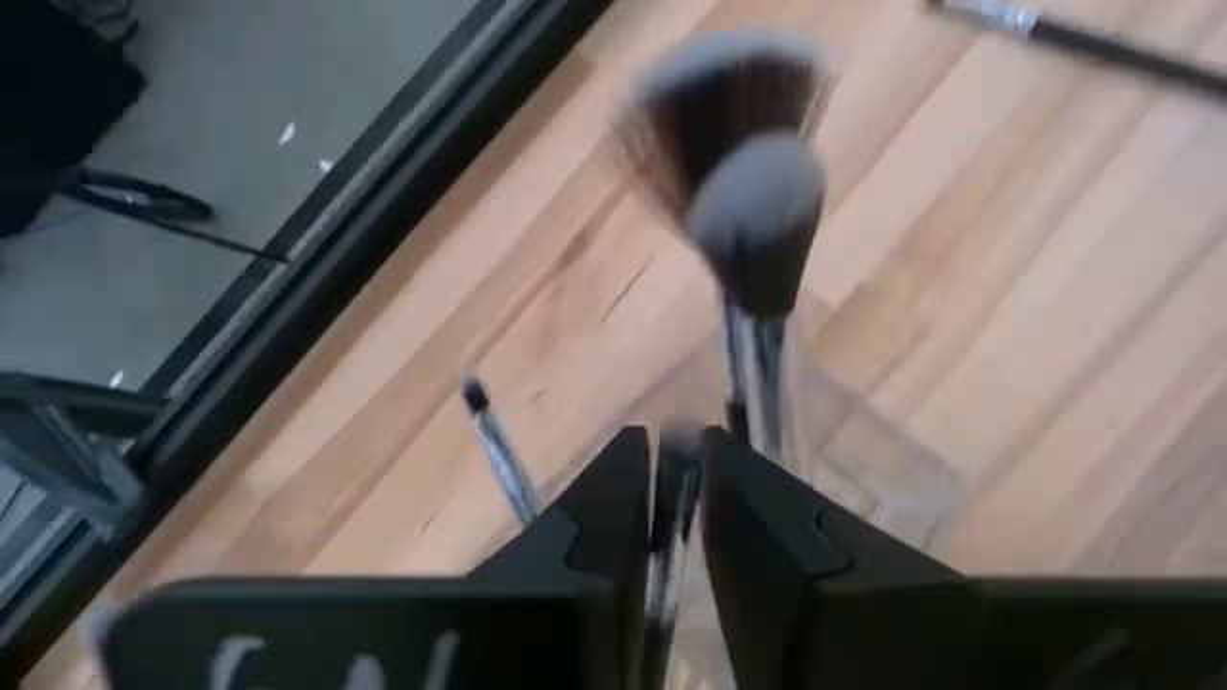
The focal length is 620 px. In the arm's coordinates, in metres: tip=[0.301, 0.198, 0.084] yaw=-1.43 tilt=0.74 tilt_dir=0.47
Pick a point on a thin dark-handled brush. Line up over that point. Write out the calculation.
Thin dark-handled brush: at (1126, 54)
Where the gripper would land: (738, 507)
Offset right in the image ~ 0.133 m
Offset up in the image ~ 0.137 m
Image right, in the arm's axes = (cos(yaw), sin(yaw)) = (cos(-1.43), sin(-1.43)) = (0.140, -0.990)
Image up, in the arm's axes = (-sin(yaw), cos(yaw)) = (0.990, 0.140)
Move = offset right * image right + offset up * image up = 0.133 * (0.140, -0.990) + 0.137 * (0.990, 0.140) = (0.154, -0.112) m
Goal = tip + move = (0.301, 0.198) + (0.154, -0.112) = (0.455, 0.086) m
Length of the move = sqrt(0.154**2 + (-0.112)**2) = 0.190 m
Lined up already (within 0.02 m)? 0.190 >= 0.02, so no
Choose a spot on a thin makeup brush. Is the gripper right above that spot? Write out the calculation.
Thin makeup brush: at (501, 457)
Where the gripper would land: (738, 507)
Offset right in the image ~ -0.083 m
Offset up in the image ~ 0.020 m
Image right, in the arm's axes = (cos(yaw), sin(yaw)) = (cos(-1.43), sin(-1.43)) = (0.140, -0.990)
Image up, in the arm's axes = (-sin(yaw), cos(yaw)) = (0.990, 0.140)
Move = offset right * image right + offset up * image up = -0.083 * (0.140, -0.990) + 0.020 * (0.990, 0.140) = (0.008, 0.085) m
Goal = tip + move = (0.301, 0.198) + (0.008, 0.085) = (0.309, 0.283) m
Length of the move = sqrt(0.008**2 + 0.085**2) = 0.085 m
Lined up (within 0.02 m)? 0.085 >= 0.02, so no
